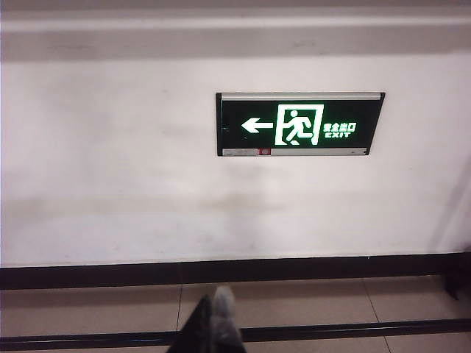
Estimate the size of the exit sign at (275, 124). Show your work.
Physical size ≈ 38.3 cm
Opposite edges: (216, 124), (376, 124)
Apparent size = 376 - 216 = 160 px
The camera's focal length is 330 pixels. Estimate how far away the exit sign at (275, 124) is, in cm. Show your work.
Distance = focal length · physical size / apparent size = 330 · 38.3 / 160 = 79.0 cm
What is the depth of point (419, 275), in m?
1.18
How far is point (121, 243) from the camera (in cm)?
103.2
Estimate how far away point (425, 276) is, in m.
1.18
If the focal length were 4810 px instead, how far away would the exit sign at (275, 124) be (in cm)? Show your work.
Distance = focal length · physical size / apparent size = 4810 · 38.3 / 160 = 1151.4 cm
